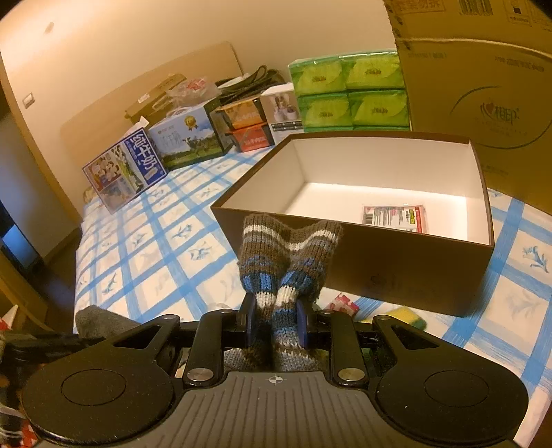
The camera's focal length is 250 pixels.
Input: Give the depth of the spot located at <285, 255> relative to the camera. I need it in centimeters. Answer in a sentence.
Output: The camera is separated from the spot located at <285, 255> by 11.9 centimetres.
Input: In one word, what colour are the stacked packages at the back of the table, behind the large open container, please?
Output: Green
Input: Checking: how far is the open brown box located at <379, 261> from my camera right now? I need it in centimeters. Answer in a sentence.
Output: The z-distance from the camera to the open brown box located at <379, 261> is 24.8 centimetres.
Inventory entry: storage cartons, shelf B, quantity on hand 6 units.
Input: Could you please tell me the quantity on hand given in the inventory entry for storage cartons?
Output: 6 units
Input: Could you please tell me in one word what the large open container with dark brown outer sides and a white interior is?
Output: Box
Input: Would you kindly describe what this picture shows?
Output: A black gripper holds a piece of dark banded fabric over a table with a checked covering, where a large open container, several boxes and some stacked packages can be seen.
